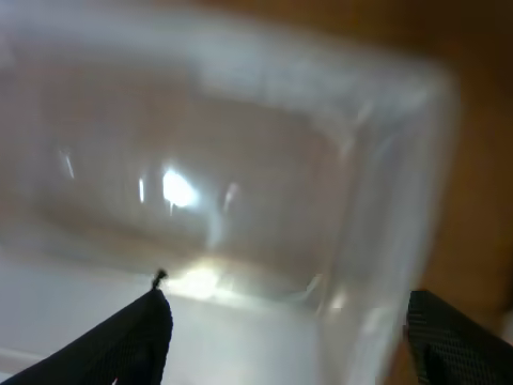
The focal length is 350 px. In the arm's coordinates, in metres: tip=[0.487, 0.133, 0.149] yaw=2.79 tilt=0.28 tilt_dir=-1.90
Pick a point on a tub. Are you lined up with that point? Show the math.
Tub: pixel (397, 214)
Going straight down, the gripper lands at: (288, 205)
Gap right in the image ≈ 0.080 m
Gap up in the image ≈ -0.006 m
Image right, in the arm's axes = (cos(yaw), sin(yaw)) = (cos(2.79), sin(2.79)) = (-0.939, 0.344)
Image up, in the arm's axes = (-sin(yaw), cos(yaw)) = (-0.344, -0.939)
Move = gap right * image right + gap up * image up = 0.080 * (-0.939, 0.344) + (-0.006) * (-0.344, -0.939) = (-0.073, 0.033) m
New position = tip + move = (0.487, 0.133) + (-0.073, 0.033) = (0.414, 0.166) m
Length of the move = sqrt((-0.073)^2 + 0.033^2) = 0.080 m
Lined up (within 0.02 m)? 0.080 >= 0.02, so no
